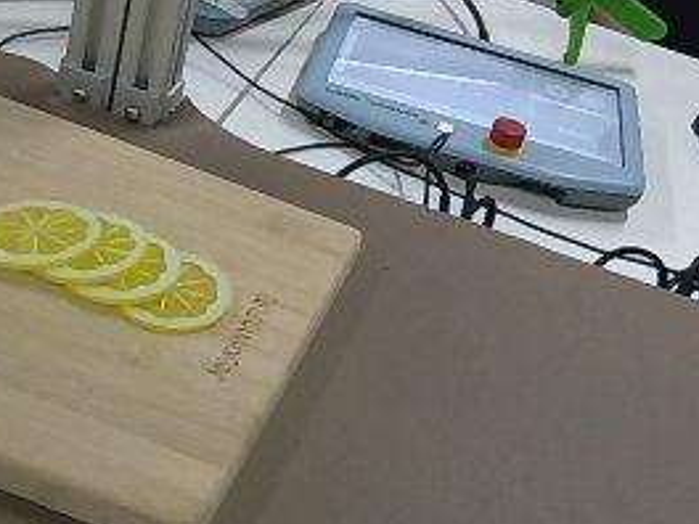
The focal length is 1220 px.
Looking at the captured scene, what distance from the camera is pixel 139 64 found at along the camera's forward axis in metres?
0.706

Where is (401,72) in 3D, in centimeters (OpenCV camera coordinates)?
(4.5, -16.6, 106.3)

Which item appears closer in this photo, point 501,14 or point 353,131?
point 353,131

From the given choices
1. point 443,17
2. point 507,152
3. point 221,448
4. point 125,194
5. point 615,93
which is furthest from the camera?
point 443,17

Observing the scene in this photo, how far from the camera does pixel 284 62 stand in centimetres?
108.9

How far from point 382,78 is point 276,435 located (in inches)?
21.53

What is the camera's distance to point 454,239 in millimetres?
718

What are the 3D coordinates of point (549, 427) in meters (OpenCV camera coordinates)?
(0.098, 0.081, 0.601)

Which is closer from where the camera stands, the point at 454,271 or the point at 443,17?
the point at 454,271

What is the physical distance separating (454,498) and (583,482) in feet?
0.226

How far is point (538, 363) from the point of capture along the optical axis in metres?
0.641

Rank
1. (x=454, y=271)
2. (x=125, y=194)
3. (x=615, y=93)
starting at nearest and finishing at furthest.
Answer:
(x=125, y=194)
(x=454, y=271)
(x=615, y=93)

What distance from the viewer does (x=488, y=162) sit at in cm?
96.9

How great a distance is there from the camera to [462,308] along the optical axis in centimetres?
66.5

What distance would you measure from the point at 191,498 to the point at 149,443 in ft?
0.107

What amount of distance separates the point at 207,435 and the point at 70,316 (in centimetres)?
9.0

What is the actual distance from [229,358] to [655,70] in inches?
33.98

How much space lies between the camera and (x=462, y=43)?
1.146m

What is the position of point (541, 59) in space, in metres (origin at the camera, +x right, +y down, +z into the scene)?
(0.184, -0.195, 1.158)

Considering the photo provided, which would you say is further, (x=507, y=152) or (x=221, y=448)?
(x=507, y=152)

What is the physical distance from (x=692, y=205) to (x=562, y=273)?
1.270 feet

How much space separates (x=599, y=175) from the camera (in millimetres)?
993

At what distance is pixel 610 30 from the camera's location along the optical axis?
1.361m
